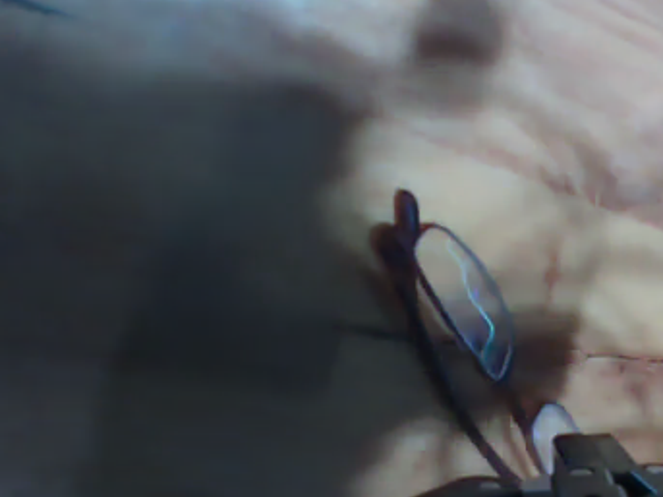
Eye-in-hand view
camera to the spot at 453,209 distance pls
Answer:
0.251 m
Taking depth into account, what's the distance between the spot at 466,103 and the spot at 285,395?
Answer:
0.099 m
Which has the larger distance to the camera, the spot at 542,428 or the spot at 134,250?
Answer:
The spot at 542,428
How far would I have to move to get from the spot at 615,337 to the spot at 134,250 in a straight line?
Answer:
0.150 m
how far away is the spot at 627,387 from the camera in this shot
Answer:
0.281 m
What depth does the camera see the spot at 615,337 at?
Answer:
0.275 m
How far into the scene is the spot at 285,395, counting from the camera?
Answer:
0.257 m
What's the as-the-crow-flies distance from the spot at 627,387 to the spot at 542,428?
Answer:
0.032 m
